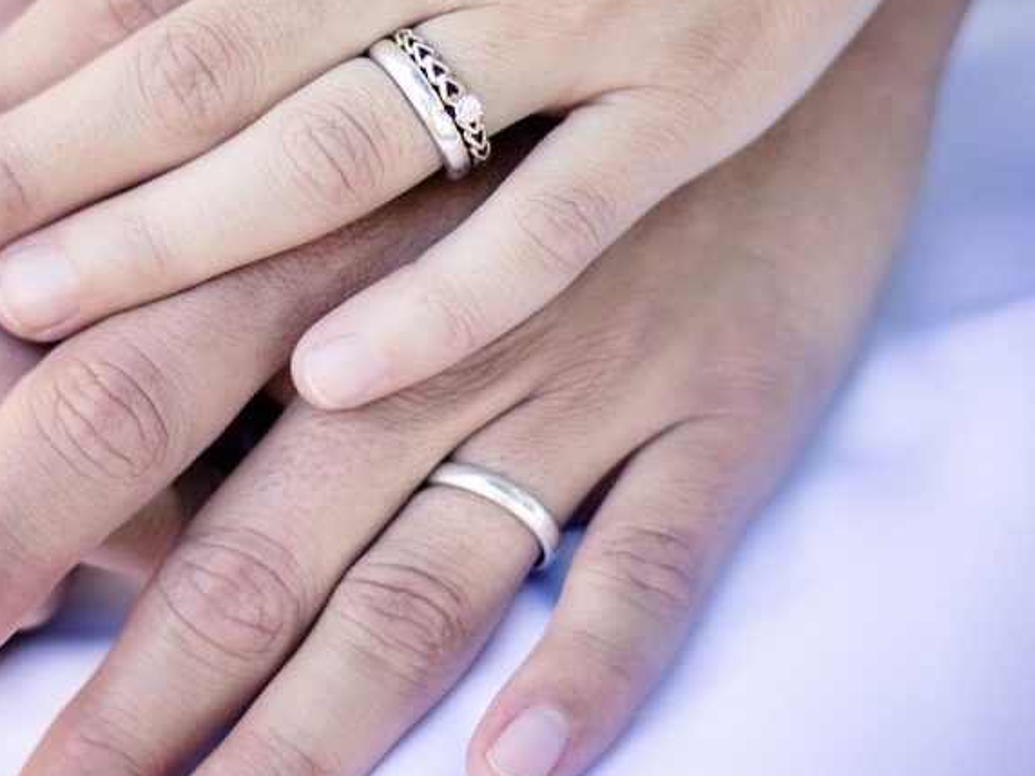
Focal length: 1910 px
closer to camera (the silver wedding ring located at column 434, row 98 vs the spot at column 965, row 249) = The silver wedding ring located at column 434, row 98
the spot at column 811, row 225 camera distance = 0.24 m
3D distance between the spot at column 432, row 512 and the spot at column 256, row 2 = 0.06 m
